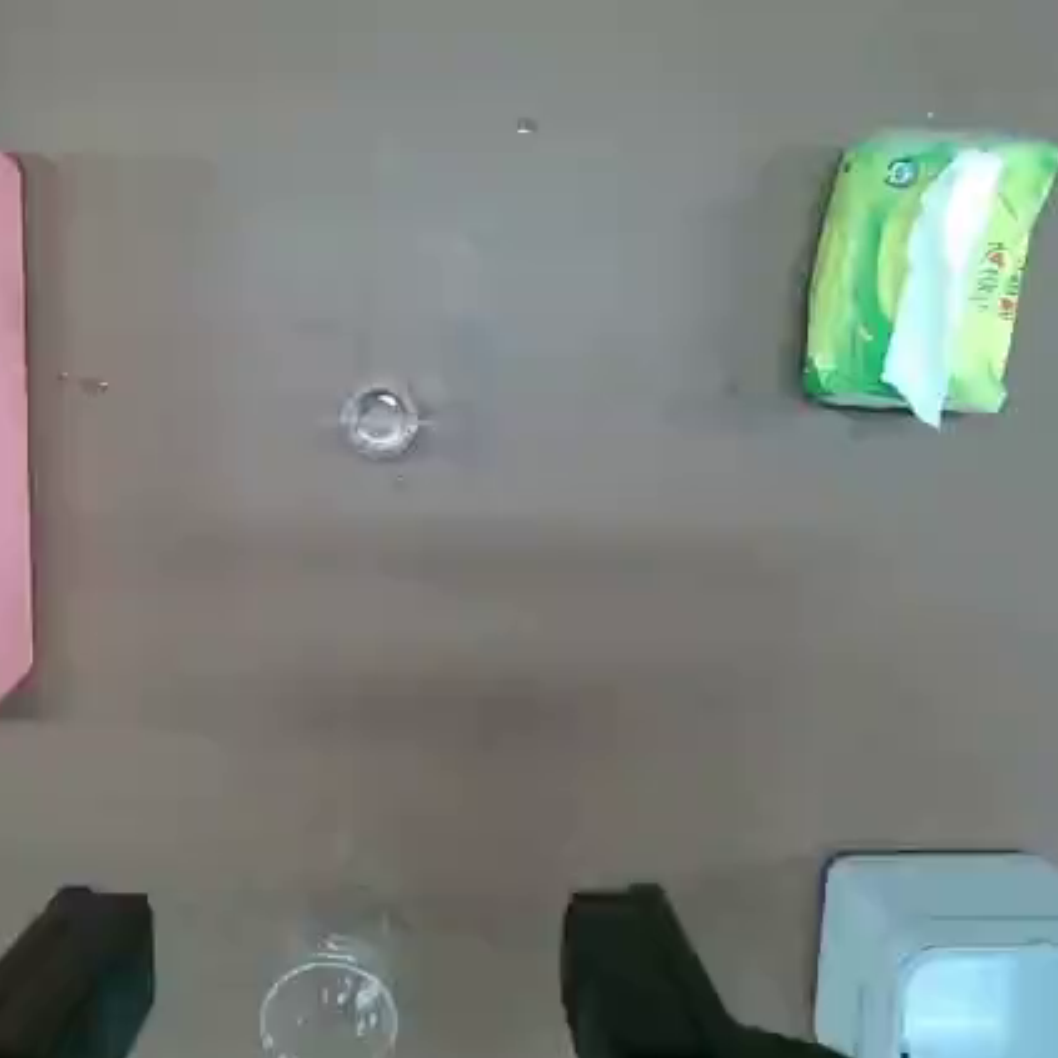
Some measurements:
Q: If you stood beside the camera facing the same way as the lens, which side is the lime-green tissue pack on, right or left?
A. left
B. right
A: B
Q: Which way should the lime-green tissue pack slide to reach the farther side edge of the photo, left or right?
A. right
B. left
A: B
